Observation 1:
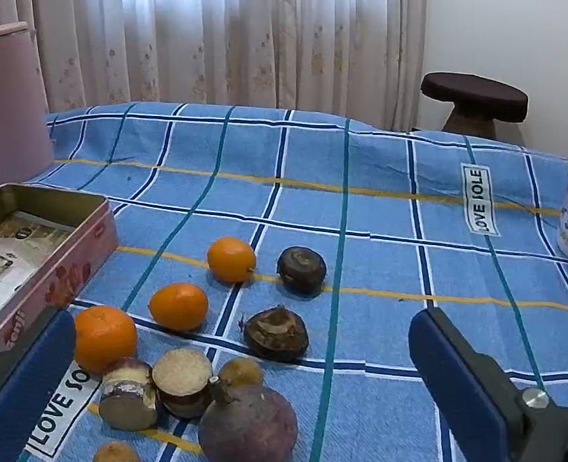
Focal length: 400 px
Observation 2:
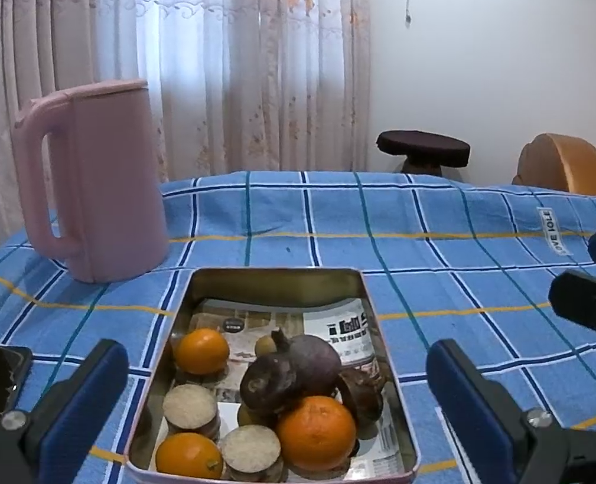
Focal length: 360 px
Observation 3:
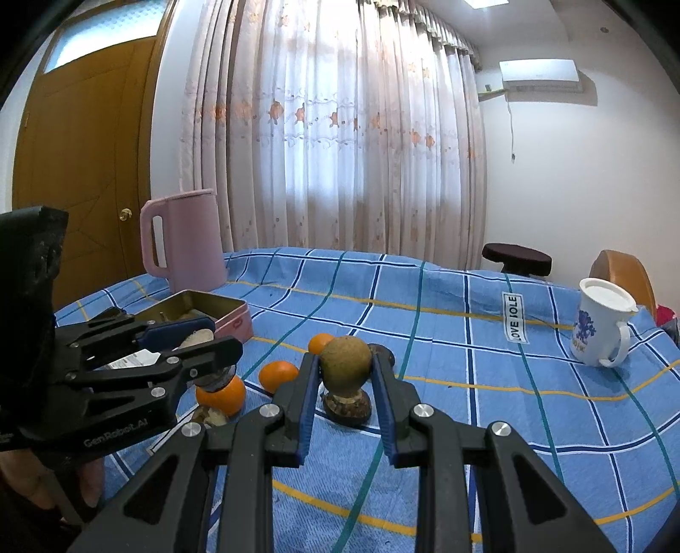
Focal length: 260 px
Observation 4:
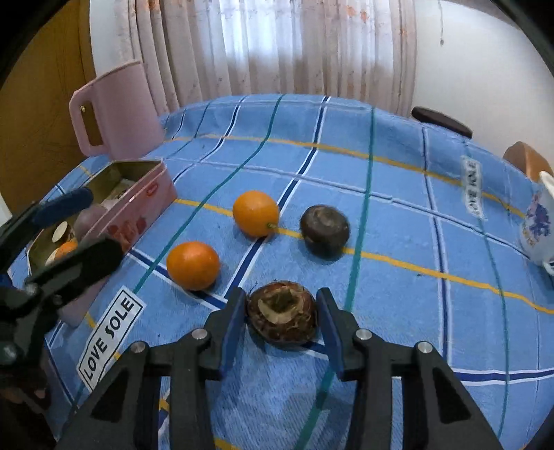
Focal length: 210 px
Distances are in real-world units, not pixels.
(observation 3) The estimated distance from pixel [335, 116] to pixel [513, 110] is 1.89 m.
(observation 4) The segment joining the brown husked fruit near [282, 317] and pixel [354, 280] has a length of 0.06 m.
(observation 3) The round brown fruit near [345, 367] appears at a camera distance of 0.11 m.
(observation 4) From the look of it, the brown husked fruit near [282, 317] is 0.10 m from the camera.
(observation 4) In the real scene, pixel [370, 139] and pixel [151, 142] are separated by 0.41 m, point to point.
